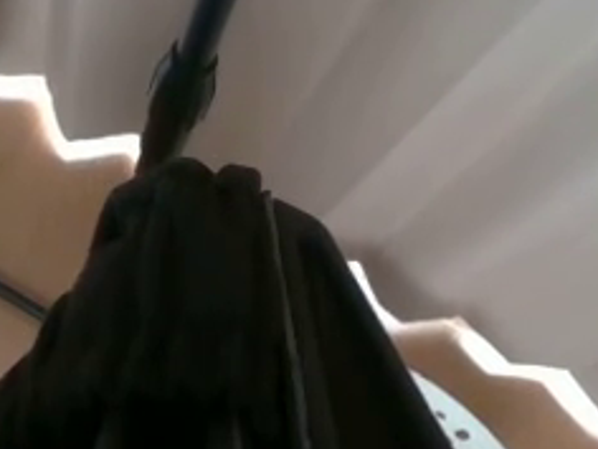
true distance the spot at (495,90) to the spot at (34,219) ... 0.692 meters.
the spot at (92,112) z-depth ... 1.210 meters.
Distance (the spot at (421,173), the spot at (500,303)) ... 0.278 meters.
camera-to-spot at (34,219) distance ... 1.215 meters.
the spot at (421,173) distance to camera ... 1.050 meters.
